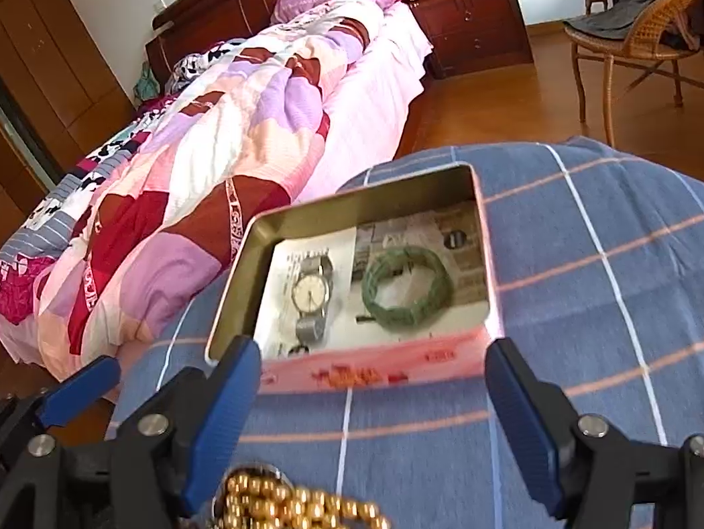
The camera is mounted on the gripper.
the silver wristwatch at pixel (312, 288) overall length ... 70 millimetres
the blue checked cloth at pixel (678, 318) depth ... 187 millimetres
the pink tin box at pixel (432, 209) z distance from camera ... 340 millimetres
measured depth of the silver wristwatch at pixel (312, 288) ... 308 millimetres
